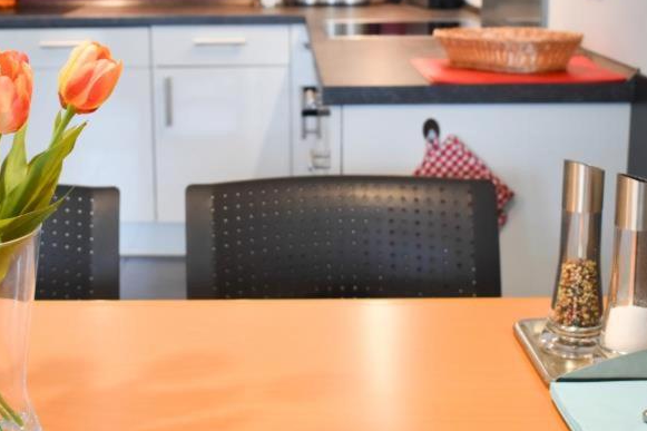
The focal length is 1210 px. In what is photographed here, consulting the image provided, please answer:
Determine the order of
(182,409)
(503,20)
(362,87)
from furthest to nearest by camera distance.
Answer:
(503,20) > (362,87) > (182,409)

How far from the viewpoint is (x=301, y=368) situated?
132 cm

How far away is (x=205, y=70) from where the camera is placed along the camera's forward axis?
4.19 meters

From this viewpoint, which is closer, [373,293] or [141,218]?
[373,293]

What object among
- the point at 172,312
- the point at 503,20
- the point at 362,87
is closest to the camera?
the point at 172,312

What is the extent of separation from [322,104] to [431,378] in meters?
1.40

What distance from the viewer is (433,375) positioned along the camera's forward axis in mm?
1301

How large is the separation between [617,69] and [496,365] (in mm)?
1484

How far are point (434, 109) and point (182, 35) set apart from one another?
179cm

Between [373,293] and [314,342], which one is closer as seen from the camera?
[314,342]

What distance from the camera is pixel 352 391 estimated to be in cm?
126

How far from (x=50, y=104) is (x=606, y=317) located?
321 cm

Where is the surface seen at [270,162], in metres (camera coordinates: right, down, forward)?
(-0.19, -0.19, 4.29)

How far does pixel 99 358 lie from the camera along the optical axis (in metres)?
1.34

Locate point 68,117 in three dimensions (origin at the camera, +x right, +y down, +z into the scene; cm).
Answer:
(-22, -9, 104)

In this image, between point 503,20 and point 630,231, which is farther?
point 503,20

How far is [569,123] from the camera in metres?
2.59

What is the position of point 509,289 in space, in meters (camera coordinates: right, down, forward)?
(0.41, 0.16, 2.68)

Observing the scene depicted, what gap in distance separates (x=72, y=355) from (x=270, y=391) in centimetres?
24

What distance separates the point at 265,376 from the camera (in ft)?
4.24

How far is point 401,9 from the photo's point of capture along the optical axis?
4497 millimetres

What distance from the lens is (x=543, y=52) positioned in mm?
2607

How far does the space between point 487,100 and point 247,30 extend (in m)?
1.77
